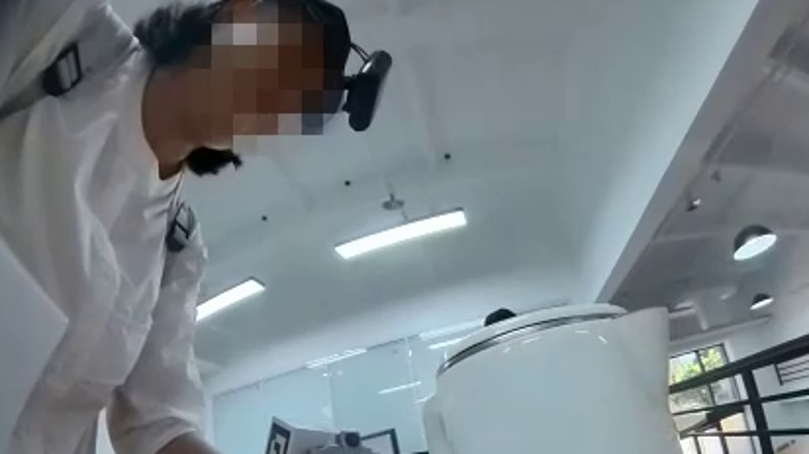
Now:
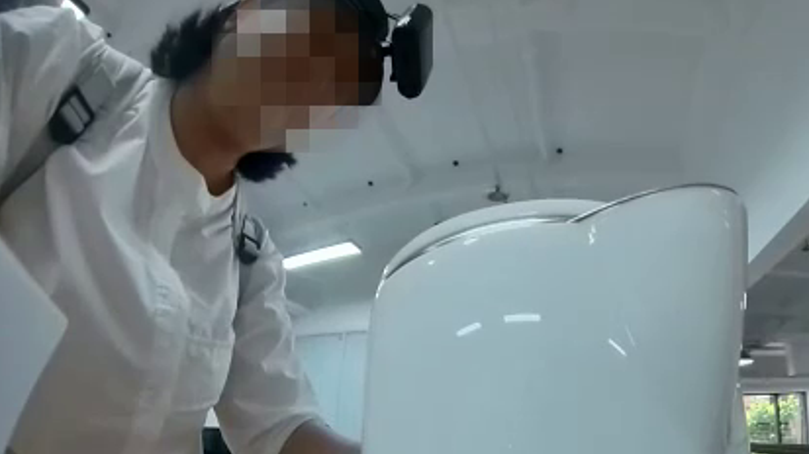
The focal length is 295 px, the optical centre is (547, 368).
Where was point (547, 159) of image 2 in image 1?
[435, 166]
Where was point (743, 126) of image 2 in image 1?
[612, 105]
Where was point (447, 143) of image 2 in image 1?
[336, 164]
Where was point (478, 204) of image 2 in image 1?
[378, 218]
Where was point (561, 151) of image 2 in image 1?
[448, 157]
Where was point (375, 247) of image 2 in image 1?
[278, 281]
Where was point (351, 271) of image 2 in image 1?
[257, 312]
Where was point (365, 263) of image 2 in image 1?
[269, 300]
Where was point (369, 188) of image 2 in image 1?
[264, 223]
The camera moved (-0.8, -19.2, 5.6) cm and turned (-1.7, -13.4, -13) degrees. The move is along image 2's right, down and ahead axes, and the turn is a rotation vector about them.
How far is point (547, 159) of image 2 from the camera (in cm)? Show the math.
Same point in image 1: (435, 166)
Lens distortion: too large to triangulate
Estimated depth ≈ 259.5 cm
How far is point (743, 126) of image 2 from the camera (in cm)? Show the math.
Same point in image 1: (612, 105)
Lens distortion: too large to triangulate
Estimated depth ≈ 142.9 cm
